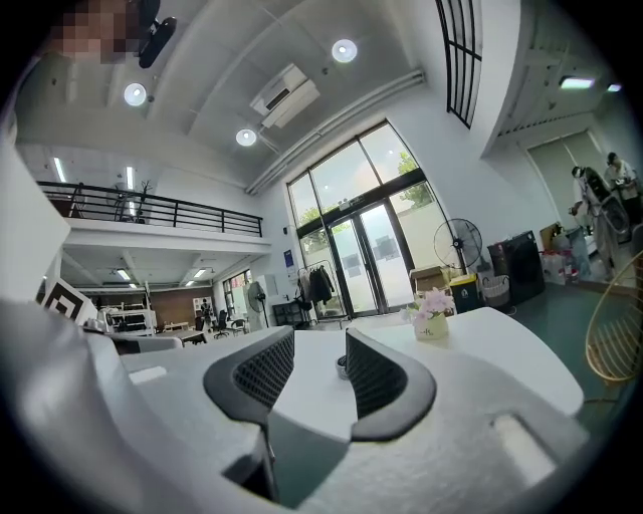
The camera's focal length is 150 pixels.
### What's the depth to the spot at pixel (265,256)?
4.82 m.

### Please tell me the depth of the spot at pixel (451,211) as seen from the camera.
2.11 m.

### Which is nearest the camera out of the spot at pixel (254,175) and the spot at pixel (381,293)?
The spot at pixel (381,293).

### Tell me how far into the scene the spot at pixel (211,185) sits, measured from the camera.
3.88 m.

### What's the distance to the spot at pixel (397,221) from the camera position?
2.94 m.

